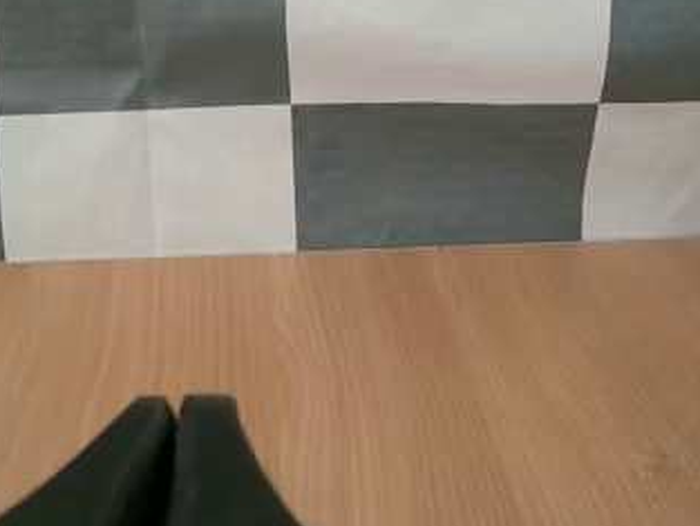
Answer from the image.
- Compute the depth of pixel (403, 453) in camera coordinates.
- 0.342 m
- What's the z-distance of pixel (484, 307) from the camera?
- 0.429 m
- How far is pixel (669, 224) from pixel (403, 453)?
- 0.232 m
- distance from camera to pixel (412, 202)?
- 0.471 m
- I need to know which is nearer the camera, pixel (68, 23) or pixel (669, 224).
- pixel (68, 23)
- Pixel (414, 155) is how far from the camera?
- 0.460 m
